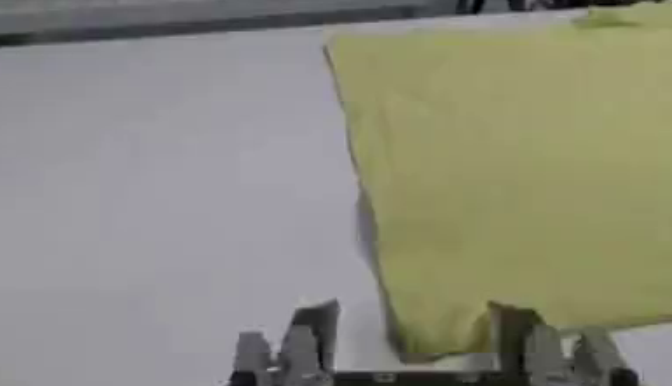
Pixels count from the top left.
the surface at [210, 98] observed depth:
467 mm
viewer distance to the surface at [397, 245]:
280 mm
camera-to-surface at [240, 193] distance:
340 mm
